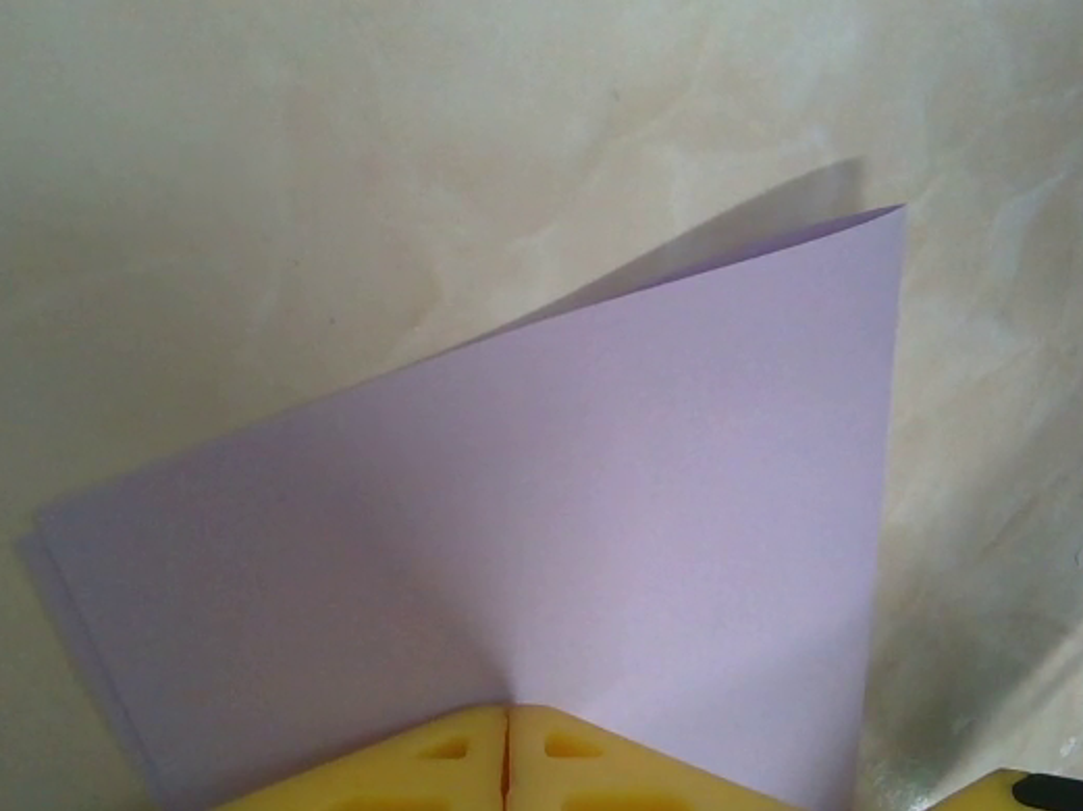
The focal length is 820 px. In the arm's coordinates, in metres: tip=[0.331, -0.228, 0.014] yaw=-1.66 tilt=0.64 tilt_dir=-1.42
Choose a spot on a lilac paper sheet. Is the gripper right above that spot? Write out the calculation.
Lilac paper sheet: at (605, 512)
Spot straight below the gripper: (501, 743)
Error right in the image ≈ 0.013 m
Error up in the image ≈ 0.026 m
Image right, in the arm's axes = (cos(yaw), sin(yaw)) = (cos(-1.66), sin(-1.66)) = (-0.089, -0.996)
Image up, in the arm's axes = (-sin(yaw), cos(yaw)) = (0.996, -0.089)
Move = error right × image right + error up × image up = 0.013 × (-0.089, -0.996) + 0.026 × (0.996, -0.089) = (0.025, -0.015) m
Goal = tip + move = (0.331, -0.228) + (0.025, -0.015) = (0.356, -0.243) m
Distance to move = √(0.025² + (-0.015)²) = 0.029 m
Lined up (within 0.02 m)? 0.029 ≥ 0.02, so no
